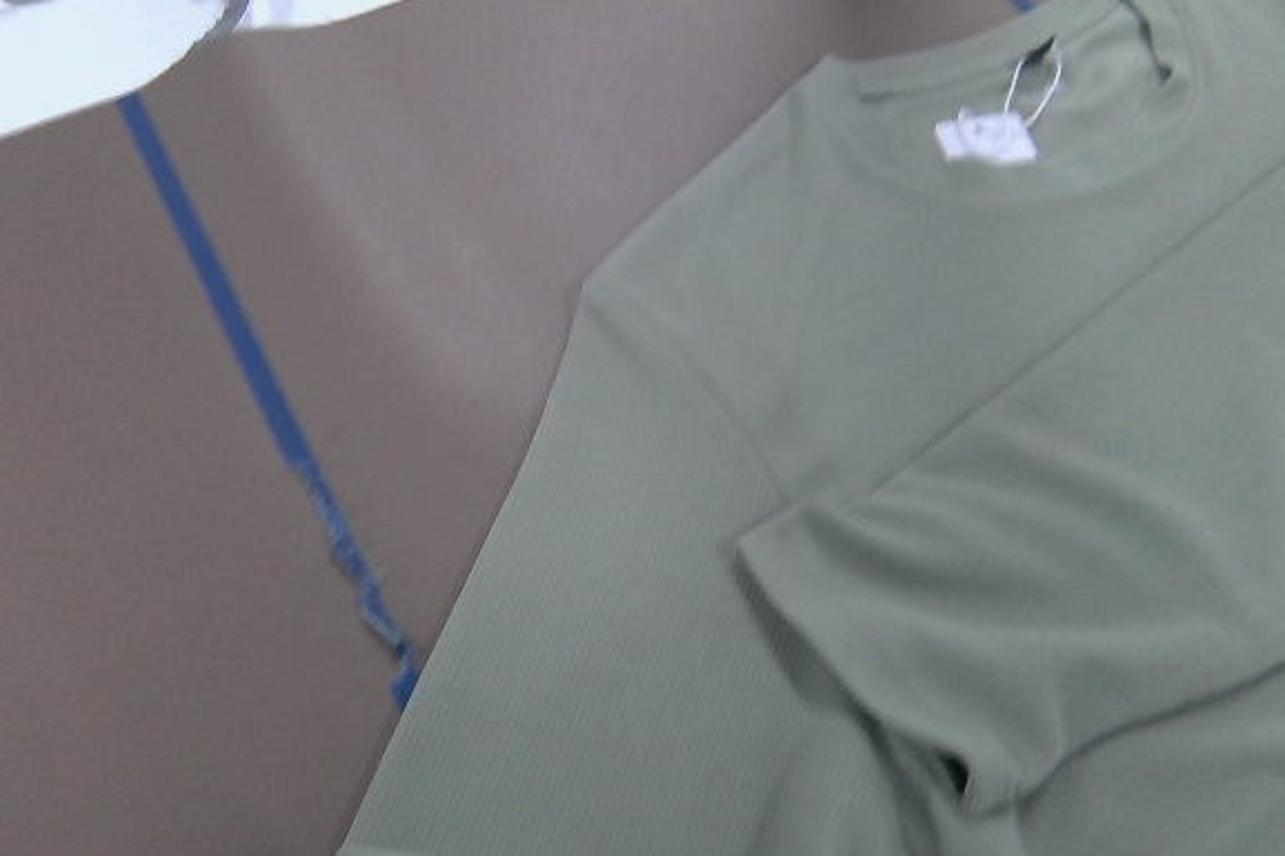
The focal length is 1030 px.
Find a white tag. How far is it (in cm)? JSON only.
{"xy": [988, 136], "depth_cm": 46.3}
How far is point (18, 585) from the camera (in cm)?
35.1
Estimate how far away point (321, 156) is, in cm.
43.9
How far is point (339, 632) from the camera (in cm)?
34.9
